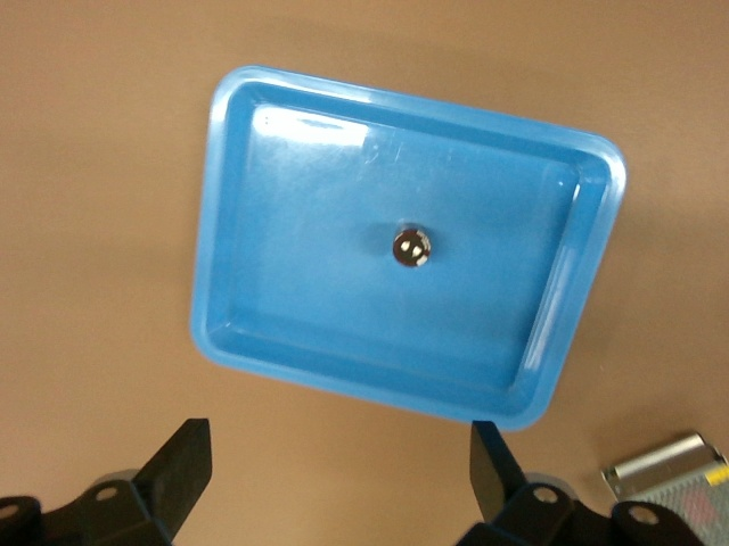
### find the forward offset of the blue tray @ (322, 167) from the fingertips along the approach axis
23.6 cm.

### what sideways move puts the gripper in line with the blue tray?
For the blue tray: 3.0 cm left.

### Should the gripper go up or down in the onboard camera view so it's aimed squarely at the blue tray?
The answer is up.

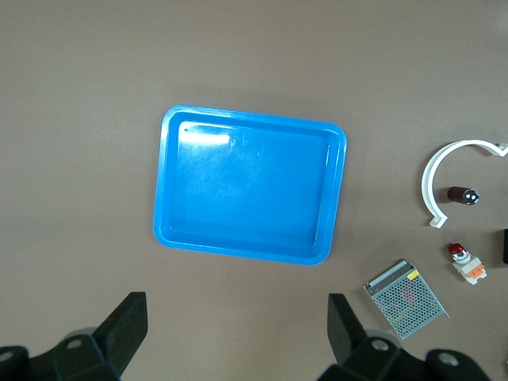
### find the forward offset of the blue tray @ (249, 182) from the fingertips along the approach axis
43.4 cm.

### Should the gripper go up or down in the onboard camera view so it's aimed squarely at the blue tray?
The answer is up.

